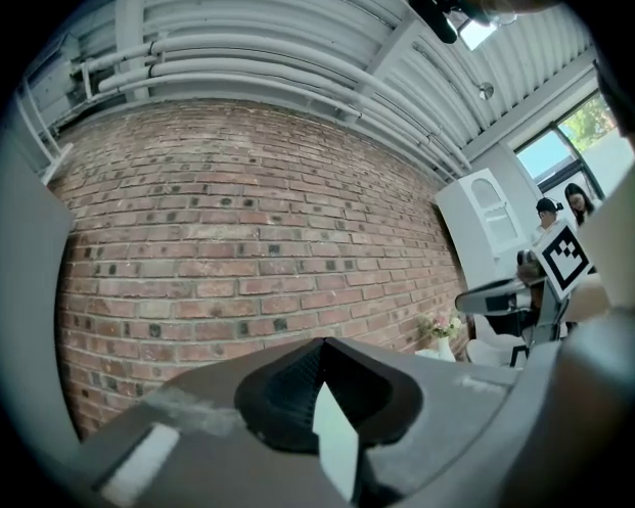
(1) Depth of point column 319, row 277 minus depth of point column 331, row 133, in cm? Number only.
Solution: -41.4
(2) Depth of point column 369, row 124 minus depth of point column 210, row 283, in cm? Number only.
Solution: 67.3
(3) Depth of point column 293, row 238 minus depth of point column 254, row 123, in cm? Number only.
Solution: -15.5
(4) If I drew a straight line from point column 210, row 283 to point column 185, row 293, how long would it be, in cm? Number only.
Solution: 7.7
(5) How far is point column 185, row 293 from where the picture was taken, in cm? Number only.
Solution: 34.2
